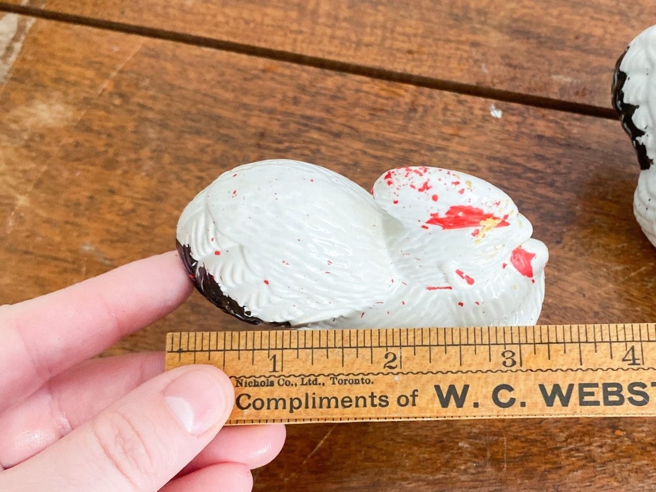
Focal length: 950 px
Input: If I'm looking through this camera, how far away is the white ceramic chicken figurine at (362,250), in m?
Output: I'd estimate 0.203 metres.
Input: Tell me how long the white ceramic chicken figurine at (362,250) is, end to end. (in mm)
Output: I'd guess 79 millimetres.
